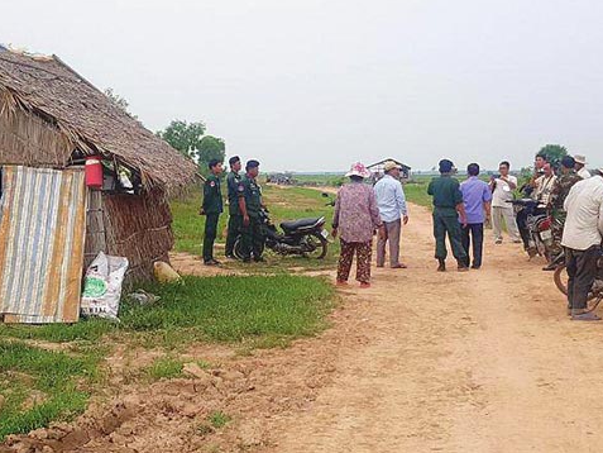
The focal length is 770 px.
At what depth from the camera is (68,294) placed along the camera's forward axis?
8.61 metres

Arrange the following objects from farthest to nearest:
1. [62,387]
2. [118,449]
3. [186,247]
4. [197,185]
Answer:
[186,247], [197,185], [62,387], [118,449]

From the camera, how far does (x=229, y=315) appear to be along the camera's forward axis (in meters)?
8.66

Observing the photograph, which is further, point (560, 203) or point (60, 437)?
point (560, 203)

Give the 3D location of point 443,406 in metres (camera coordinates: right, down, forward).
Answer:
(1.04, 1.32, 5.67)

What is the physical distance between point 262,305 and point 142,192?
9.89 feet

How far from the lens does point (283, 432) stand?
516 centimetres

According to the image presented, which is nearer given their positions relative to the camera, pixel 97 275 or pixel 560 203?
pixel 97 275

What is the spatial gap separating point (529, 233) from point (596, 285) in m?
4.93

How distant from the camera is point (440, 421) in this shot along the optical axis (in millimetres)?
5328

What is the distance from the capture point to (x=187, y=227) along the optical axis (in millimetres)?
21494

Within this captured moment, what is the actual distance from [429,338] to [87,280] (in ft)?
12.7

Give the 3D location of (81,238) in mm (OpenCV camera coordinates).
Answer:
(-2572, 140, 8837)

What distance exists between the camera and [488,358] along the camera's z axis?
7050 mm

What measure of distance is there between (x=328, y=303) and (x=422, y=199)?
3844 cm

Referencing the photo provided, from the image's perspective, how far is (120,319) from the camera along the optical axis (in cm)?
845

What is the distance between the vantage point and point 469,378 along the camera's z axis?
252 inches

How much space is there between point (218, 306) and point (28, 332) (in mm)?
2188

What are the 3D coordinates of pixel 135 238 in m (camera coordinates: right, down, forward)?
(-2.34, 0.17, 10.70)

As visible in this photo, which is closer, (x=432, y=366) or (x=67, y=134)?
(x=432, y=366)

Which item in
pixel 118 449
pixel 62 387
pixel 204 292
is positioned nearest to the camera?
pixel 118 449

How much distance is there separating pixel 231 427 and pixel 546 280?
7.71 meters

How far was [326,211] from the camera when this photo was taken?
31122 mm
